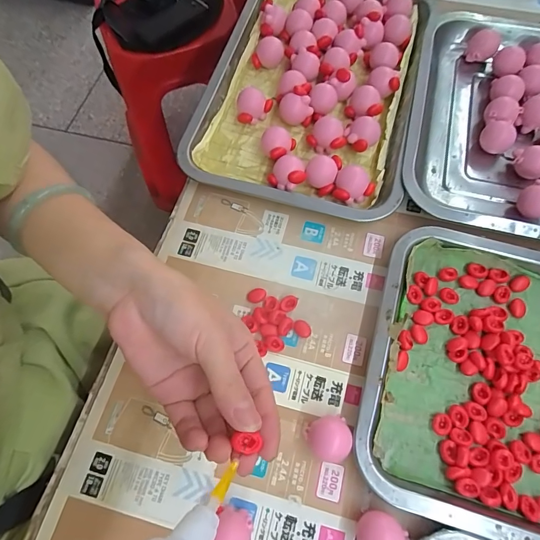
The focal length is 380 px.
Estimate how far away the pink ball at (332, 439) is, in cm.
26.7
